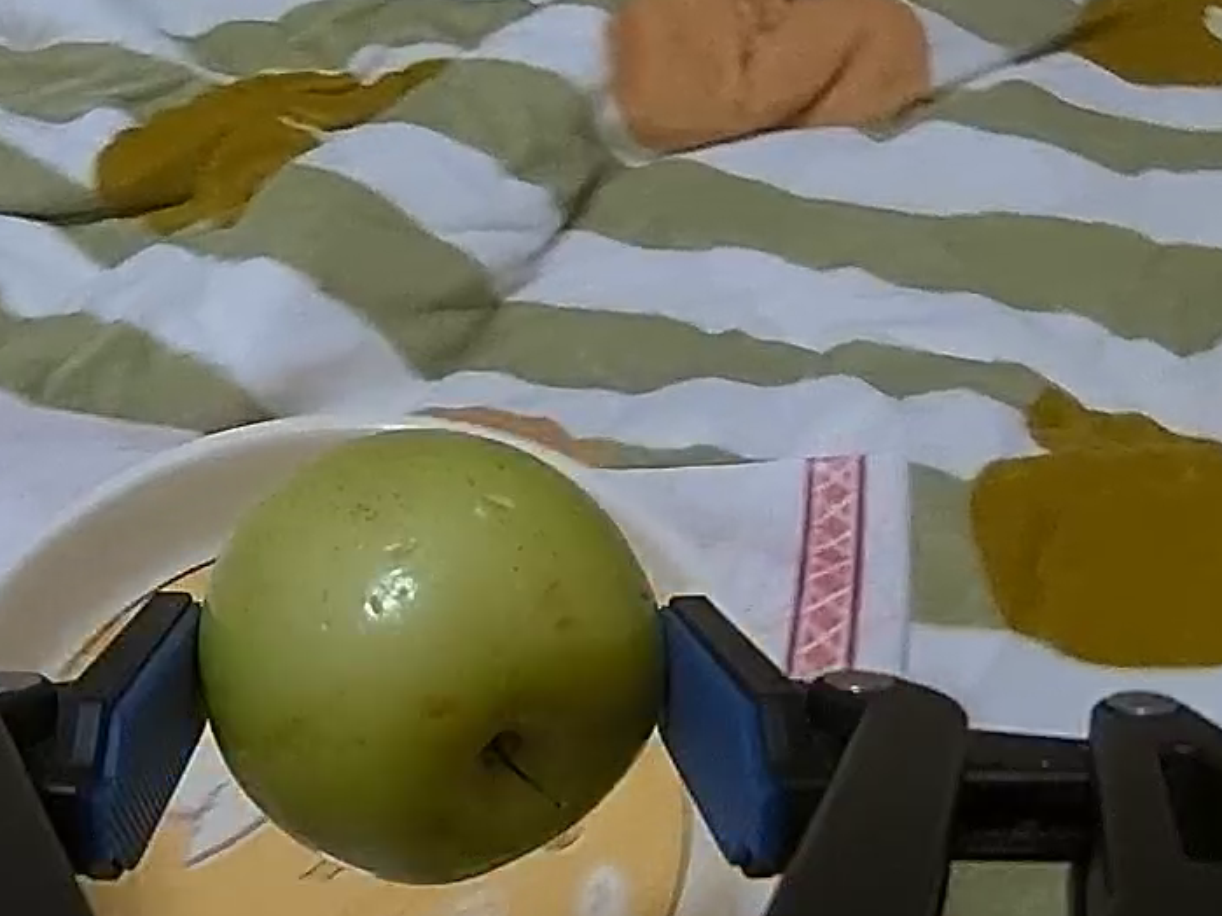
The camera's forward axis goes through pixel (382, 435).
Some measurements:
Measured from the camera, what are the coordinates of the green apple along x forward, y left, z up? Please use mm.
(119, -1, -29)

